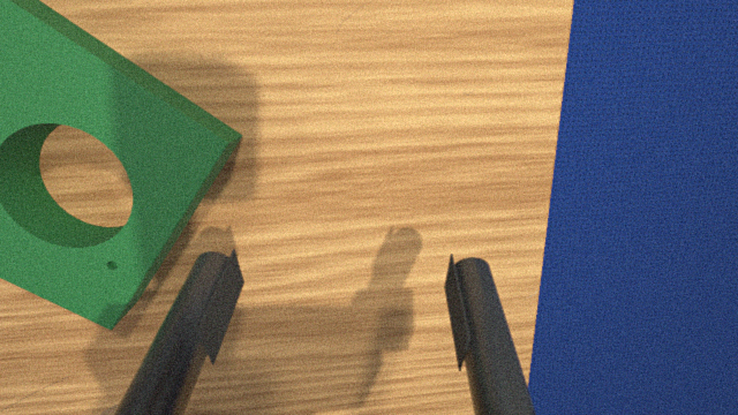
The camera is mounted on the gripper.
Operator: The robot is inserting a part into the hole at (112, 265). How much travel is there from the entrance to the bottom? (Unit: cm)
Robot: 0.3 cm
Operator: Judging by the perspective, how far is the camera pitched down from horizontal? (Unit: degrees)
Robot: 71 deg
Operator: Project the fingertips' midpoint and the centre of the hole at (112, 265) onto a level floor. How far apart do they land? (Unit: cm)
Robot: 9.5 cm
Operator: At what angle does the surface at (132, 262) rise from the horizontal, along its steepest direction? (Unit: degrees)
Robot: 0 deg
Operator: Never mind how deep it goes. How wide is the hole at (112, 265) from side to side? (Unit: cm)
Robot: 0.4 cm
